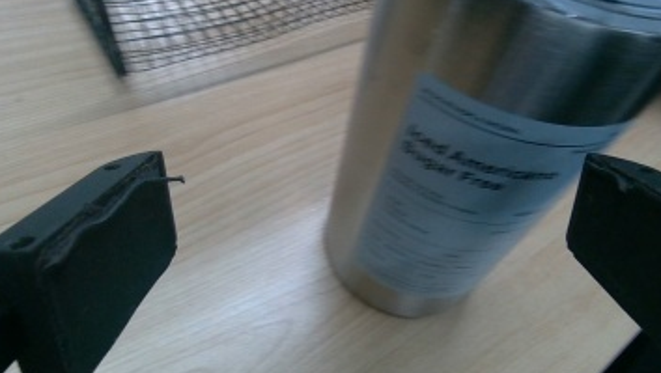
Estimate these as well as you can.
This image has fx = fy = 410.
Q: Checking: how far is the tumbler at pixel column 492, row 124 from pixel column 501, row 213?
(A) 6.6 centimeters
(B) 11.1 centimeters
(C) 2.3 centimeters
(D) 3.9 centimeters
A: D
Q: What distance separates the tumbler at pixel column 492, row 124 from the camera?
(A) 10.2 centimeters
(B) 4.6 centimeters
(C) 6.9 centimeters
(D) 3.1 centimeters
A: A
Q: How far from the camera would you say pixel column 131, row 99 is?
(A) 27.0 centimeters
(B) 2.6 centimeters
(C) 5.7 centimeters
(D) 12.4 centimeters
A: A
Q: Of pixel column 620, row 372 and pixel column 501, row 213, which sits deeper in the scene?
(A) pixel column 620, row 372
(B) pixel column 501, row 213
A: A
Q: Pixel column 452, row 219 or pixel column 604, row 62, which one's closer?
(A) pixel column 452, row 219
(B) pixel column 604, row 62
A: B
Q: Does the gap between the lens and pixel column 251, row 250 exceed 10 centimeters?
(A) Yes
(B) No
A: A
Q: Where along the depth axis is pixel column 195, row 258, counting from the camera?
(A) 20.8 centimeters
(B) 13.7 centimeters
A: A
